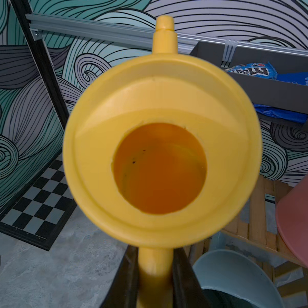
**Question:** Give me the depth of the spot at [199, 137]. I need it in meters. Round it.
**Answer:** roughly 0.08 m

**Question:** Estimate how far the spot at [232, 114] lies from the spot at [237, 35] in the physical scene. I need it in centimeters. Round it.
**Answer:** roughly 37 cm

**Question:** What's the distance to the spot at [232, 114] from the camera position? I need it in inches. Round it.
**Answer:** roughly 3 in

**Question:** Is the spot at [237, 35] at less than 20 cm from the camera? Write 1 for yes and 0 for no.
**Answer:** 0

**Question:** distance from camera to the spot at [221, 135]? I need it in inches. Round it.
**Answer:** roughly 3 in

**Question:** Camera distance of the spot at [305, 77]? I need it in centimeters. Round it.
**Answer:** roughly 31 cm

